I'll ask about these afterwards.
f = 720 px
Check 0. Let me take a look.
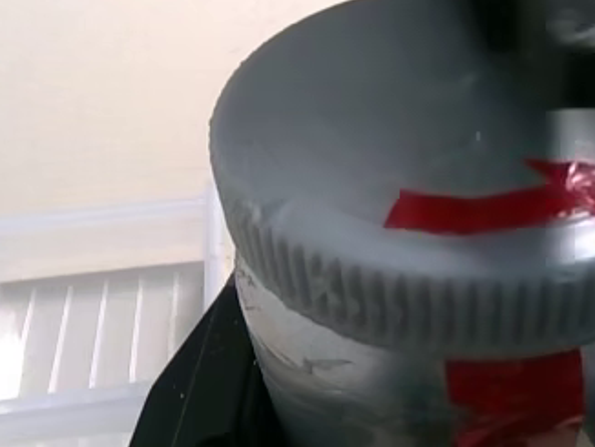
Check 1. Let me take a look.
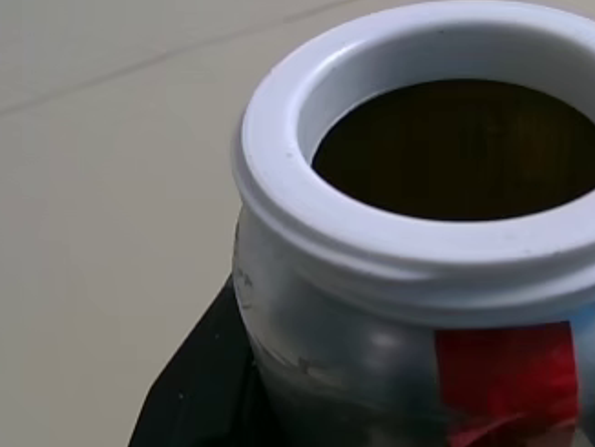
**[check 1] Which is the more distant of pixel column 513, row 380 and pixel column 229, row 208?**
pixel column 229, row 208

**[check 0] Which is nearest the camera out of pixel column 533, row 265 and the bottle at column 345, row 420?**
pixel column 533, row 265

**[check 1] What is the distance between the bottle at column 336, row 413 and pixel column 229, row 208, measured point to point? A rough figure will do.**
around 8 inches

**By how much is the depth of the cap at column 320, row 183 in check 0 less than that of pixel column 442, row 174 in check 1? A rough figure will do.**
1 inch

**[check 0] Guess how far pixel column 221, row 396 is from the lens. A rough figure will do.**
around 4 inches

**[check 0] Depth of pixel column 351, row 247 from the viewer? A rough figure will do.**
around 3 inches

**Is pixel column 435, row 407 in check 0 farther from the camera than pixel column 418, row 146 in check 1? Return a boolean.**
false

